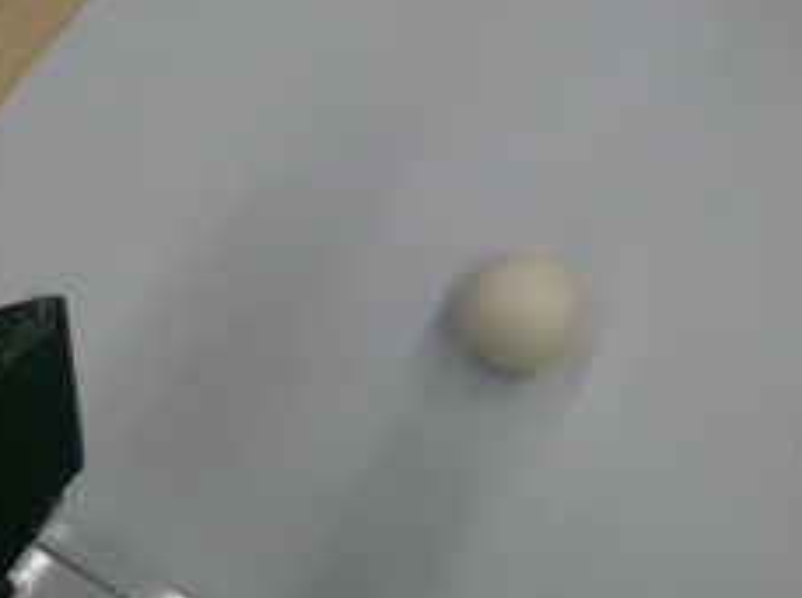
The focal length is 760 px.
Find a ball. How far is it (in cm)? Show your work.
Location: (516, 312)
Edge pixels: (460, 314), (579, 314)
Apparent span = 579 - 460 = 119 px
Physical span ≈ 3.8 cm
Distance = focal length × physical span / apparent span = 760 × 3.8 / 119 = 24.3 cm
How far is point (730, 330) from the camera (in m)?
0.262
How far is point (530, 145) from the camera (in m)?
0.303
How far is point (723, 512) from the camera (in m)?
0.238
